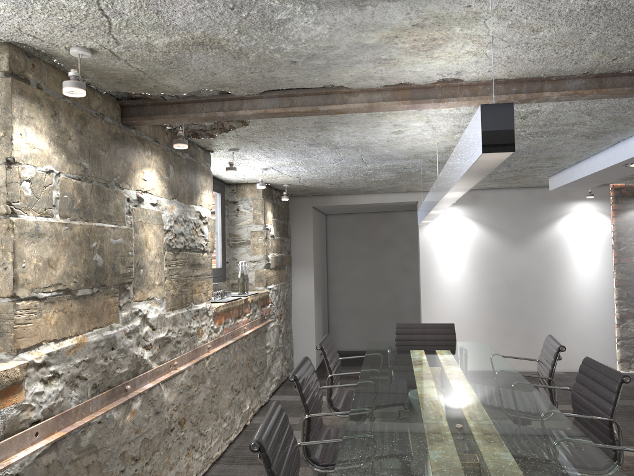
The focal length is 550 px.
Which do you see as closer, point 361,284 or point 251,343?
point 251,343

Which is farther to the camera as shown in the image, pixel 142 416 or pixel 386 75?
pixel 142 416

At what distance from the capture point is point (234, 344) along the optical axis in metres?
4.27

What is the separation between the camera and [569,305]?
20.8 ft

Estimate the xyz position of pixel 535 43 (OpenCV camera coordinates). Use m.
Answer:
(0.78, -0.70, 1.97)

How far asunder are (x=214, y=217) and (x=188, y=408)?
2201 millimetres

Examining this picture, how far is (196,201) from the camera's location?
3.56m

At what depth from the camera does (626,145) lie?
3.75m

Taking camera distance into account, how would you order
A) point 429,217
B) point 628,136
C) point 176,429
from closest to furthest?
point 176,429 → point 429,217 → point 628,136

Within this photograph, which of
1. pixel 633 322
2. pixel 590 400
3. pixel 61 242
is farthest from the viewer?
pixel 633 322

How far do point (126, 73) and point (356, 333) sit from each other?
20.8ft

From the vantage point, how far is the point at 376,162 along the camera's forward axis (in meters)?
4.47

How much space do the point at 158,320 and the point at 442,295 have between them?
433cm

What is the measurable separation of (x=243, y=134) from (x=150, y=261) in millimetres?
982

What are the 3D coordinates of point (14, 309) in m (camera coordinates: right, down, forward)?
(-1.01, 0.24, 1.83)

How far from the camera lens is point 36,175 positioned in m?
1.96

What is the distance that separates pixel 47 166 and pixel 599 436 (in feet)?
8.81

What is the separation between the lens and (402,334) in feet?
14.6

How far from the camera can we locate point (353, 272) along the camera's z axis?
8068mm

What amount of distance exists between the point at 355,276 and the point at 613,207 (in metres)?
3.47

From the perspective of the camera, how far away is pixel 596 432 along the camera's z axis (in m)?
2.63

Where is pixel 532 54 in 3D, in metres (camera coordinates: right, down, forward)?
(0.82, -0.70, 2.08)

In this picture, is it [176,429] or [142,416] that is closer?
[142,416]
